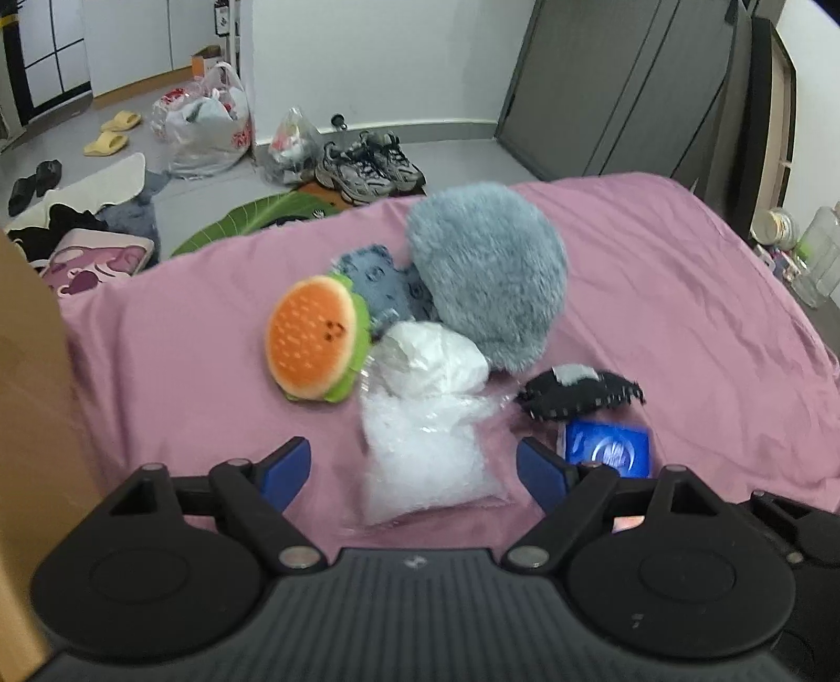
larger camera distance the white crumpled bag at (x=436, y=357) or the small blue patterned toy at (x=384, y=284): small blue patterned toy
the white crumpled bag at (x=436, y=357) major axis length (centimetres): 5
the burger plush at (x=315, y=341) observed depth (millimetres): 171
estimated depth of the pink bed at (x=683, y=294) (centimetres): 27
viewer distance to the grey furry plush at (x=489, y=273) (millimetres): 167
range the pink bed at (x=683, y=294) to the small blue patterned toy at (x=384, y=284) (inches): 10
